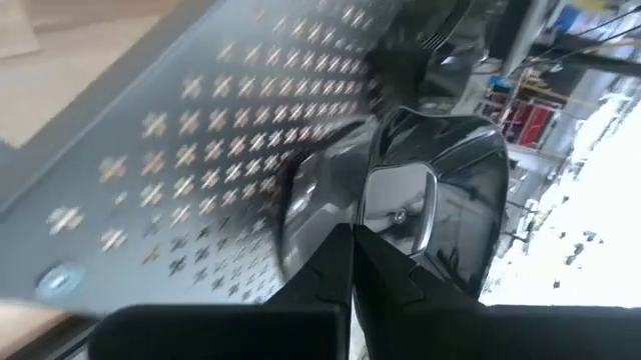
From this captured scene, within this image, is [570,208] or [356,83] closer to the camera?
[356,83]

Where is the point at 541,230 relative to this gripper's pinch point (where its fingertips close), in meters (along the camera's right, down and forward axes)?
(2.633, 0.536, 3.757)

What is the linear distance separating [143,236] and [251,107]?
0.054 m

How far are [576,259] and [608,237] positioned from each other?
0.411 meters

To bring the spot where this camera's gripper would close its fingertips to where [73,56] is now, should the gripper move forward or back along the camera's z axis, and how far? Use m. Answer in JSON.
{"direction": "forward", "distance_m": 0.070}

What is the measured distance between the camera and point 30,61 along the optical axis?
0.165 m

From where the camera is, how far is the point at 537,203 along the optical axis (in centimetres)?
386.7

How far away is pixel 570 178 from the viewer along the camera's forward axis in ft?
11.892

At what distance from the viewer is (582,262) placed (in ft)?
11.934

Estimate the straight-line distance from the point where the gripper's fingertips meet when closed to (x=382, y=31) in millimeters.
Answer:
122

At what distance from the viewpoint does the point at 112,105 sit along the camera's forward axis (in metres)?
0.075

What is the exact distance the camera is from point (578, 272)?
3.682 meters

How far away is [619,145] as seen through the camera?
3.317 m

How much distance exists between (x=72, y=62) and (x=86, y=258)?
153mm

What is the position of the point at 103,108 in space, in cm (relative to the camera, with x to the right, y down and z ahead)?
(-5.0, -1.7, 7.4)

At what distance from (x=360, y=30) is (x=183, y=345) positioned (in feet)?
0.505

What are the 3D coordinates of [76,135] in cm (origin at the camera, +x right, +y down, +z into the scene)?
(-5.4, -1.1, 7.1)

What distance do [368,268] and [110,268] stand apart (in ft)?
0.233

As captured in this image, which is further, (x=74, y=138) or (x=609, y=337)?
(x=74, y=138)

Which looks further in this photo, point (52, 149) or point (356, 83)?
point (356, 83)

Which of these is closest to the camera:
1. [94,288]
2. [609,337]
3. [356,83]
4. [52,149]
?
[609,337]

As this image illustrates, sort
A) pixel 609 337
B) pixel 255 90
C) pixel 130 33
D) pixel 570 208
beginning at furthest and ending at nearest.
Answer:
pixel 570 208
pixel 130 33
pixel 255 90
pixel 609 337

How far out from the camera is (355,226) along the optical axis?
0.344ft

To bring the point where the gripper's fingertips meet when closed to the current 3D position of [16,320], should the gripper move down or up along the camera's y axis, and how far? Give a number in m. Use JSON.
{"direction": "down", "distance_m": 0.066}

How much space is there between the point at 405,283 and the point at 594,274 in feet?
15.510

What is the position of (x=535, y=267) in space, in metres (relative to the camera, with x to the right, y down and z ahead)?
(2.632, 1.022, 3.955)

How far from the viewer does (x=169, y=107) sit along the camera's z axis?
8.7cm
